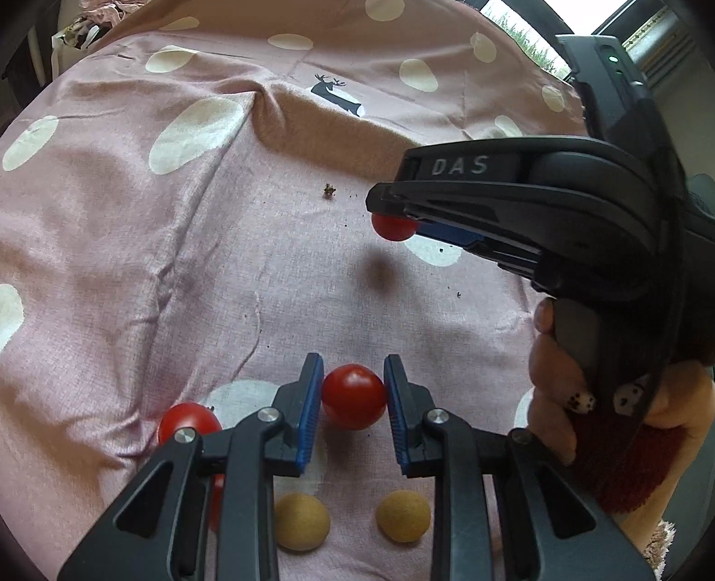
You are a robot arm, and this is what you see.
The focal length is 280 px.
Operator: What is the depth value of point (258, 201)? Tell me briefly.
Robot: Point (258, 201) has a depth from the camera of 0.155 meters.
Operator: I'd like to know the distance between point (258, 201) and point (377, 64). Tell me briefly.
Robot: distance from point (258, 201) to point (377, 64) is roughly 0.310 meters
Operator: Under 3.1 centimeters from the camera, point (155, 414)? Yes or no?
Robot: No.
